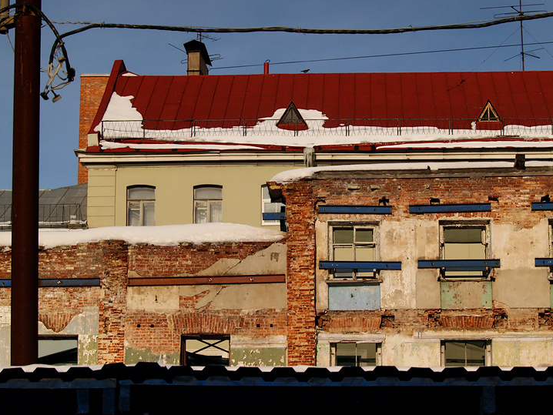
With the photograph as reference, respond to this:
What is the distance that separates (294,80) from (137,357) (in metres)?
16.9

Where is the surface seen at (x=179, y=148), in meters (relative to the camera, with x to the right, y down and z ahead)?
(-3.19, -1.93, 29.20)

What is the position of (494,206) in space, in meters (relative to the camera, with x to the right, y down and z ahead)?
(4.71, -0.02, 18.98)

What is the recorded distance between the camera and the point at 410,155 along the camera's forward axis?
94.5 ft

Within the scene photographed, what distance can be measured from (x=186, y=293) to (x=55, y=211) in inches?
766

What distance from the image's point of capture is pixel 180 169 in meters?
29.4

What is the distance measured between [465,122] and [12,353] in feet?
73.5

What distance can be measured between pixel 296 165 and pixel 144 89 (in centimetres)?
707

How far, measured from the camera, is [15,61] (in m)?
10.8

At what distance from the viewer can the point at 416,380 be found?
9324mm

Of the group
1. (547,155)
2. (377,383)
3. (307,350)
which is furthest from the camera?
(547,155)

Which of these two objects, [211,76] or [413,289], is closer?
[413,289]

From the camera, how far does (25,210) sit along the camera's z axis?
10617 millimetres

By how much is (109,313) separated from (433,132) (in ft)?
48.6

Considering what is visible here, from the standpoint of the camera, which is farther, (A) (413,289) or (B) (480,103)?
(B) (480,103)

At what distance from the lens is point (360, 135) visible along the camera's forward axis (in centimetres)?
2968

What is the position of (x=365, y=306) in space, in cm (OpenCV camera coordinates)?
(189, 211, 1871)

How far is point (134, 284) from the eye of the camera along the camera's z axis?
62.3ft

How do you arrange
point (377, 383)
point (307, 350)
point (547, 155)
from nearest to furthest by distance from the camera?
1. point (377, 383)
2. point (307, 350)
3. point (547, 155)

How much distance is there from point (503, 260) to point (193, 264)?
6.62 metres

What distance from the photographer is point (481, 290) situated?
18657mm

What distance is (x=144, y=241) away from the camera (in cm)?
1915

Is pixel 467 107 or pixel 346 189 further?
pixel 467 107
